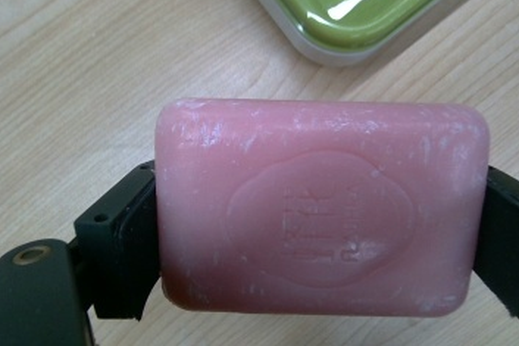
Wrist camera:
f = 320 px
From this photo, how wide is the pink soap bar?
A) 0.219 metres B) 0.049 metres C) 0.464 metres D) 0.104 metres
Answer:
B) 0.049 metres
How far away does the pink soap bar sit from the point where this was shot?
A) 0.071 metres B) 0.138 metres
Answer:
A) 0.071 metres
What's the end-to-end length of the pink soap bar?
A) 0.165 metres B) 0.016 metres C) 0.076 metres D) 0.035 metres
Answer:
C) 0.076 metres
